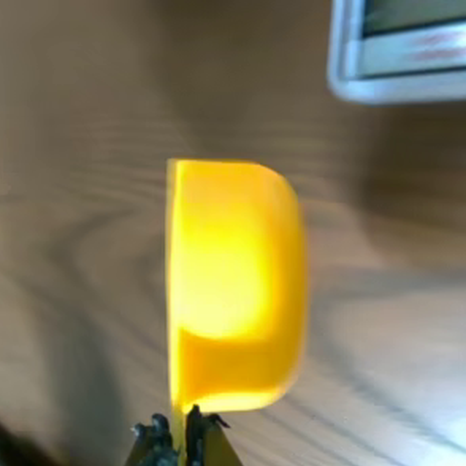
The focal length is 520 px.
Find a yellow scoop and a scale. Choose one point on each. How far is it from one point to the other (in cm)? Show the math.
Yellow scoop: pixel (236, 232), depth ≈ 10.6 cm
Scale: pixel (419, 49), depth ≈ 16.8 cm
Difference across the image ≈ 9.5 cm
Depth difference = 16.8 - 10.6 = 6.2 cm
Straight-line distance = √(difference across the image² + depth difference²) = √(9.5² + 6.2²) = 11.3 cm
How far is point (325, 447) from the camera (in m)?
0.212
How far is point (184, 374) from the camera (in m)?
0.100
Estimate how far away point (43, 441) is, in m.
0.392
